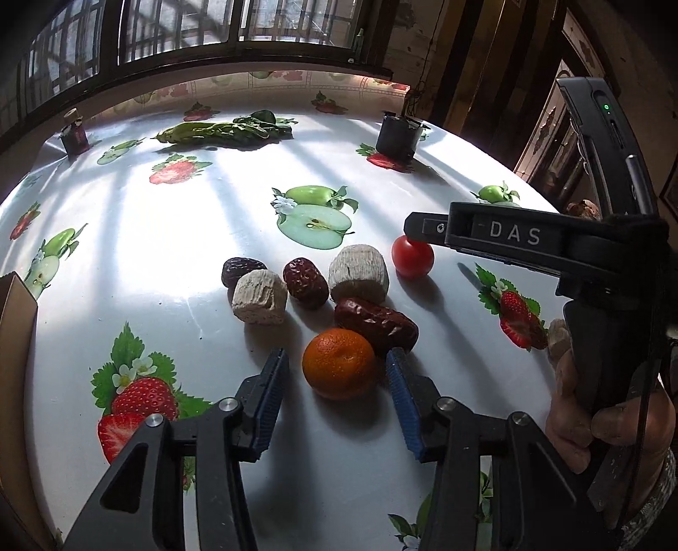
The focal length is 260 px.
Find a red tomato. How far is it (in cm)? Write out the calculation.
Location: (413, 257)
Opposite edges: (391, 251), (432, 266)
Size in the image = √((432 − 391)² + (266 − 251)²) = 44 px
Actual size ≈ 3.0 cm
Depth = focal length × actual size / size in the image = 260 × 3.0 / 44 = 17.7 cm
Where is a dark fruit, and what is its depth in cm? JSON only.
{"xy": [236, 266], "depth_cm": 13.8}
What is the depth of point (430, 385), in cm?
8.5
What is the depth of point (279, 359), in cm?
11.1
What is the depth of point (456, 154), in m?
0.380
